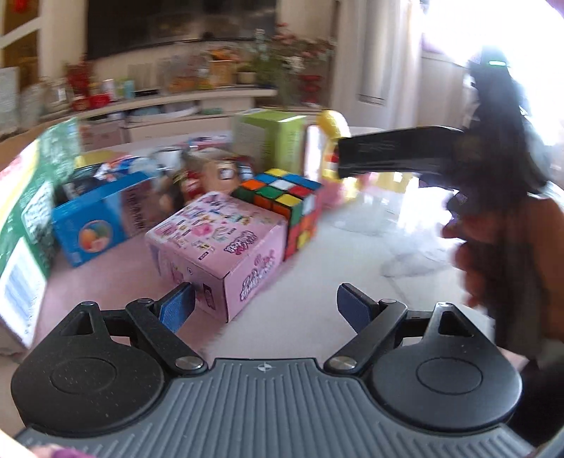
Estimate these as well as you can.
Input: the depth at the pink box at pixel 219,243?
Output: 16.0 cm.
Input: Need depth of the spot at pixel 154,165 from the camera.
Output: 26.7 cm.
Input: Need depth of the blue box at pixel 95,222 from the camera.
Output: 19.6 cm.
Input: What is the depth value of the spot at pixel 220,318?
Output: 16.3 cm.
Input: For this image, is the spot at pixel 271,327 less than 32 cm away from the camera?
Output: Yes.
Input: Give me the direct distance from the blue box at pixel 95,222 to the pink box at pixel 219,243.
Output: 12.9 cm.
